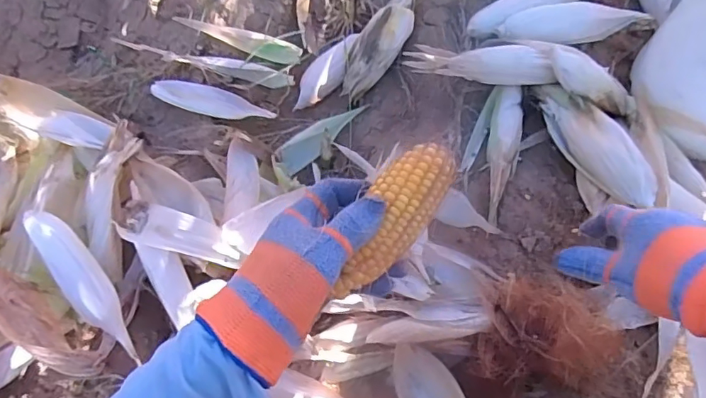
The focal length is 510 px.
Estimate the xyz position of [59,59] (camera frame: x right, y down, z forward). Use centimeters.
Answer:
(-52.2, -24.8, 94.5)

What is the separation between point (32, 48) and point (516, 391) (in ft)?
3.226

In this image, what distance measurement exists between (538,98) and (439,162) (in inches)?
20.21

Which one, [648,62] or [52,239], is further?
[648,62]

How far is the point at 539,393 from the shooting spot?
26.25 inches

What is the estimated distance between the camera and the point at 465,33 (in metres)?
0.876

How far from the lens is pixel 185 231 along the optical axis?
2.257ft

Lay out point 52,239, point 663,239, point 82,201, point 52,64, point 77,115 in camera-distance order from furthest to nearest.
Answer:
point 52,64 > point 77,115 > point 82,201 > point 52,239 > point 663,239

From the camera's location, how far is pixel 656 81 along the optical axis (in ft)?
2.452

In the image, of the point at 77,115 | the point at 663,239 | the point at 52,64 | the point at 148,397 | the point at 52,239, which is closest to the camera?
the point at 148,397

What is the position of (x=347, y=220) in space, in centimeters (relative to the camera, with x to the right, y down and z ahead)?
(-0.3, 1.3, 30.4)

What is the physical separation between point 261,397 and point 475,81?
2.125 ft

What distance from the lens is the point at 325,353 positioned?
0.713m

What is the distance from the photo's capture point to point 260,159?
81.8cm

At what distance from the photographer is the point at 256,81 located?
870 mm

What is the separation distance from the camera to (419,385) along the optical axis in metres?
0.673

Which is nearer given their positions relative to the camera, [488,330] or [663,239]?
[663,239]

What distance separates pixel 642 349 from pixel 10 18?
1.172 meters

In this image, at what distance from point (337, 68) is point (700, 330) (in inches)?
28.91

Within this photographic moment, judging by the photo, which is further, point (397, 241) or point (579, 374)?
point (579, 374)

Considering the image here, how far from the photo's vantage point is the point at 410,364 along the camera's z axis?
0.680 meters

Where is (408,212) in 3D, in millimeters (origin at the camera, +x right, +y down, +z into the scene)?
(36, 9, 324)

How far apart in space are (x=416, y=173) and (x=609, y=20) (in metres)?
0.678
